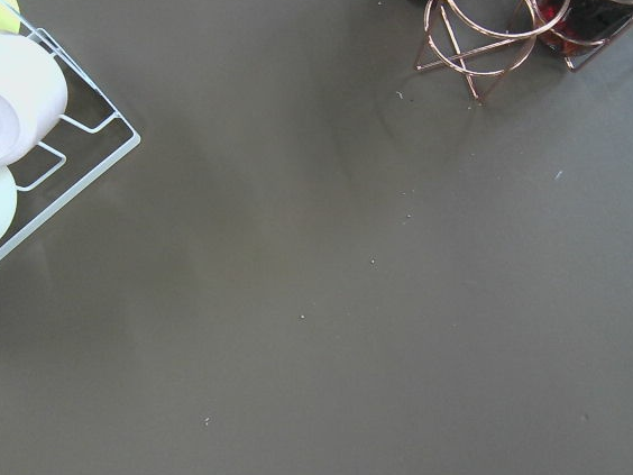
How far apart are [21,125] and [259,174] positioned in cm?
18.6

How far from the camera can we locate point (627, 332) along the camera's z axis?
425 mm

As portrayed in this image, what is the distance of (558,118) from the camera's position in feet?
1.47

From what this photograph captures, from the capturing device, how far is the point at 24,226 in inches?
16.93

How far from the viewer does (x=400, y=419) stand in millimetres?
412

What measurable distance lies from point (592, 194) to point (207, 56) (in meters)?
0.35

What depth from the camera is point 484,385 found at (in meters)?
0.42

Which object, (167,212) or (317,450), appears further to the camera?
(167,212)

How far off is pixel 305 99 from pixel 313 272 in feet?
0.49

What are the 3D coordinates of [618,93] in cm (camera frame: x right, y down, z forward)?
(26.3, -12.5, 45.2)

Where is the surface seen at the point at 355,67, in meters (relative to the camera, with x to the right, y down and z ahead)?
(0.034, -0.148, 0.453)

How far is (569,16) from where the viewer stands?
39.9 cm

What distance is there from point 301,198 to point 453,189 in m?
0.13

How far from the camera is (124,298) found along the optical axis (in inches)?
16.80

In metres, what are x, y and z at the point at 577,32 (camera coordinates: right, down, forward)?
(0.203, -0.160, 0.402)

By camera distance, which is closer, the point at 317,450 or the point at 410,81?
the point at 317,450

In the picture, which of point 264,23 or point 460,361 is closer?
point 460,361

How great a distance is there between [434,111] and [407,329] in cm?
18.7

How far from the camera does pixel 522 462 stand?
0.41 metres

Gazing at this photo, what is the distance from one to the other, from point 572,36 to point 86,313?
1.462 ft

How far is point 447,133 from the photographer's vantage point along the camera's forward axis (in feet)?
1.46
